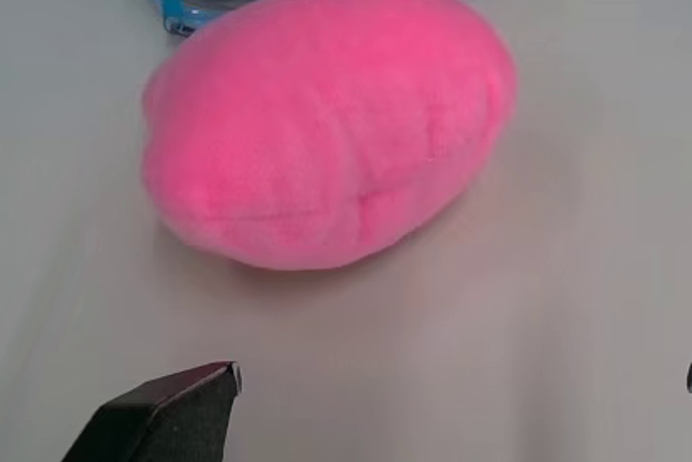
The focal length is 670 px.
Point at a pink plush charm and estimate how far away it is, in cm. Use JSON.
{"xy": [333, 108], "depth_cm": 14.2}
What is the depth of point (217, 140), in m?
0.138
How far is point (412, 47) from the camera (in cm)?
14.9
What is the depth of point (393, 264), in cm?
18.7
